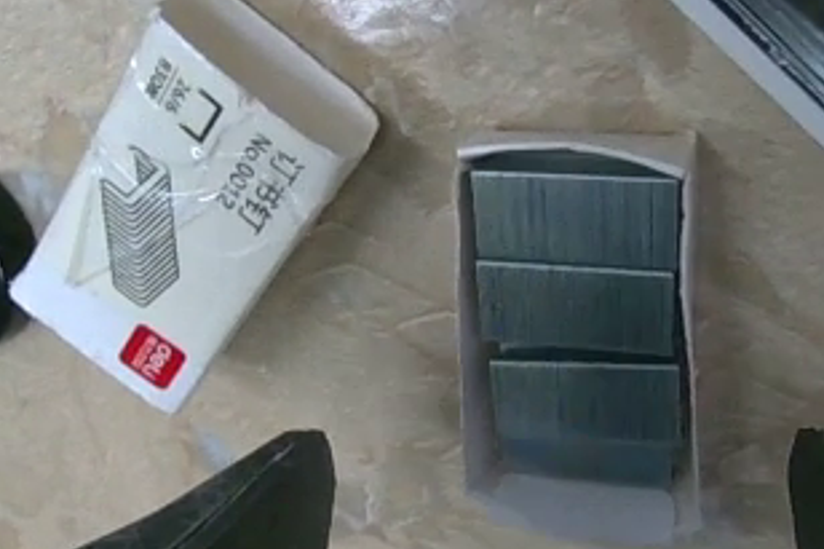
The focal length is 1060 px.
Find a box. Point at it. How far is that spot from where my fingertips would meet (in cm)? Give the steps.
Where the fingertips would meet: pixel (557, 453), depth ≈ 14.9 cm
Box: pixel (228, 137), depth ≈ 13.4 cm
Ahead = object depth - fingertip depth = 13.4 - 14.9 = -1.5 cm
Right of the fingertips ≈ -4.2 cm
Down from the fingertips ≈ -4.2 cm
Straight-line distance = sqrt(ahead^2 + right^2 + down^2) = sqrt((-1.5)^2 + (-4.2)^2 + (-4.2)^2) = 6.1 cm
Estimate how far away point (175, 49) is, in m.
0.13
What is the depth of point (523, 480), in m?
0.16
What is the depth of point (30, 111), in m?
0.16
